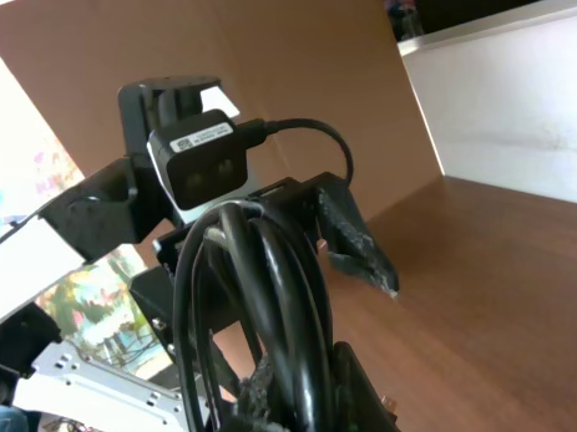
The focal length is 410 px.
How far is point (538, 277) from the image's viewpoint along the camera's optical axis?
2.146 ft

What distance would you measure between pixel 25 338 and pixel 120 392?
11.6 cm

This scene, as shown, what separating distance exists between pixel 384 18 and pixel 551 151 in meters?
0.53

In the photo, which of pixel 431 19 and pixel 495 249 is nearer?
pixel 495 249

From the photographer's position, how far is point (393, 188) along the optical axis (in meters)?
1.12

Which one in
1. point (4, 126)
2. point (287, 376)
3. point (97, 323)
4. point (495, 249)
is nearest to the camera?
point (287, 376)

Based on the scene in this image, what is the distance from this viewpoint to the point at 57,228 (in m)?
0.34

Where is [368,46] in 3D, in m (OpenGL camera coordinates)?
(0.204, 0.431, -1.009)

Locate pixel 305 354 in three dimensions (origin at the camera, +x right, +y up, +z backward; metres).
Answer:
(0.003, -0.025, -0.074)

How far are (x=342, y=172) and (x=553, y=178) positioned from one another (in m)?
0.49

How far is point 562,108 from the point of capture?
0.70m

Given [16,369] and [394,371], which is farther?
[394,371]

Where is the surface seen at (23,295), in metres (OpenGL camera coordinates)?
(-0.238, -0.072, -0.382)

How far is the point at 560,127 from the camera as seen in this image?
725 millimetres

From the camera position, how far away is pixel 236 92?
0.94m

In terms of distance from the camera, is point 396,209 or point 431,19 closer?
point 431,19

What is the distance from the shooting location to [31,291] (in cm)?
37.9

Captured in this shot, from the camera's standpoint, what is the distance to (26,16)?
0.80 m

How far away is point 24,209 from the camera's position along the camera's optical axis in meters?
2.40

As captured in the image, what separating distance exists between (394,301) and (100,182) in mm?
606

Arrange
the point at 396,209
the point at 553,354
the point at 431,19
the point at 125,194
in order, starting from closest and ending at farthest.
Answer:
the point at 125,194 → the point at 553,354 → the point at 431,19 → the point at 396,209

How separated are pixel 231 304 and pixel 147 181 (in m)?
0.13

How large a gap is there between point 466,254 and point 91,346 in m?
2.57
